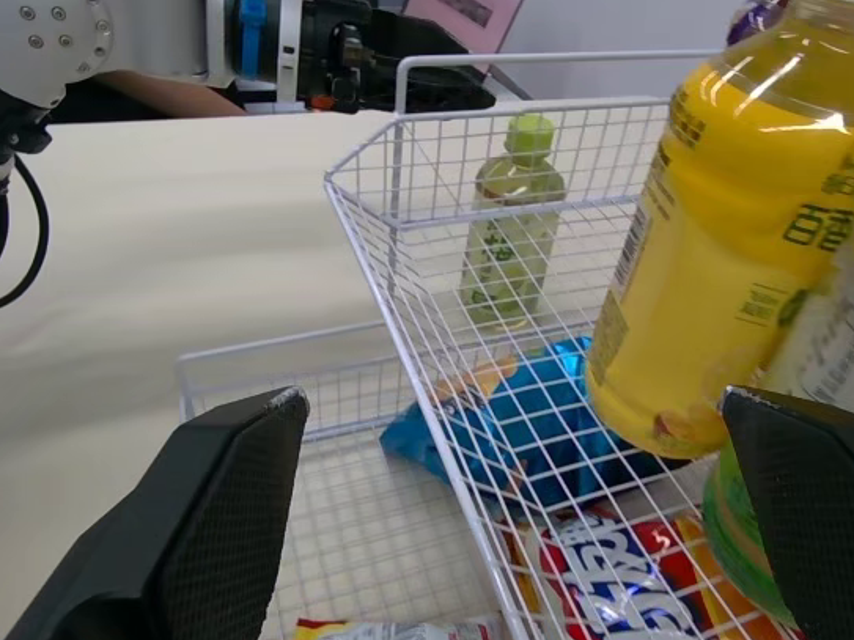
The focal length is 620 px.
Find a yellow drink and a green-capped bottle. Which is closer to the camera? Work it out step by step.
Yellow drink: pixel (785, 126), depth ≈ 13.5 cm
Green-capped bottle: pixel (508, 250), depth ≈ 39.8 cm
Depths: 13.5 < 39.8
Answer: yellow drink
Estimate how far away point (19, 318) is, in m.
0.406
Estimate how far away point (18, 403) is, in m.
0.359
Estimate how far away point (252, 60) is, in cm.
32.0
